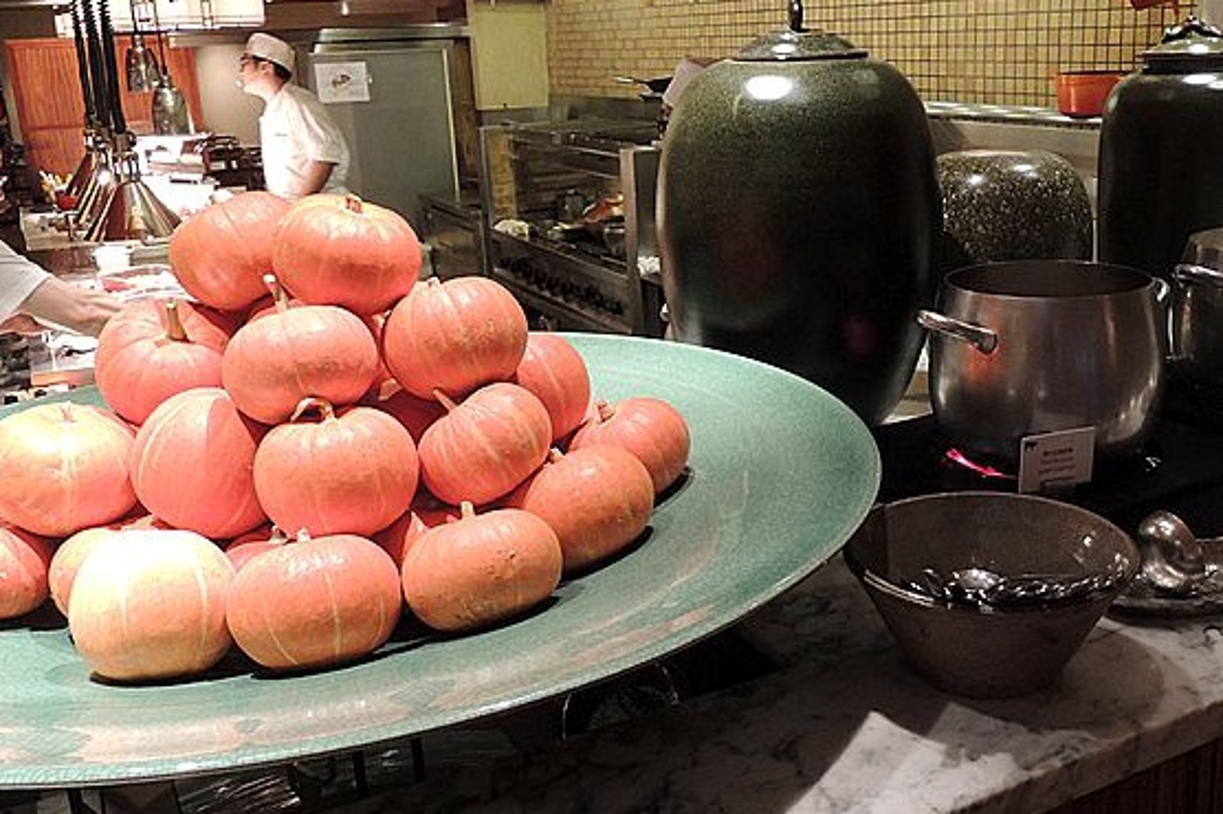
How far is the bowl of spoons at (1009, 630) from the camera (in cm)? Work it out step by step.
Opposite edges: (846, 564), (1138, 564)
Physical size ≈ 23.8 cm
Apparent size = 1138 - 846 = 292 px
Focal length ≈ 1250 px
Depth = focal length × physical size / apparent size = 1250 × 23.8 / 292 = 101.9 cm
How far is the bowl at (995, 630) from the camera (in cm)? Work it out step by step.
Opposite edges: (844, 561), (1140, 561)
Physical size ≈ 24.1 cm
Apparent size = 1140 - 844 = 296 px
Depth = focal length × physical size / apparent size = 1250 × 24.1 / 296 = 101.8 cm
